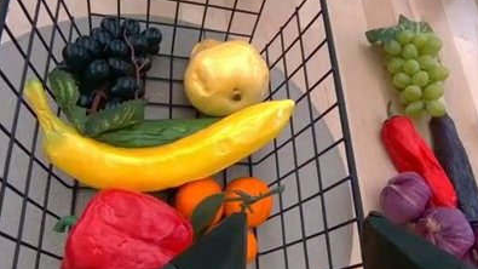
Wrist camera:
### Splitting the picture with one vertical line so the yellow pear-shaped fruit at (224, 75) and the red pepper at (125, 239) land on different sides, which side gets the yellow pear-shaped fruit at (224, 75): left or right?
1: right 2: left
1

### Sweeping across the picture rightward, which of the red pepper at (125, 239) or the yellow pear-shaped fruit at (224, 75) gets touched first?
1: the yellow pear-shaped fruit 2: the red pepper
2

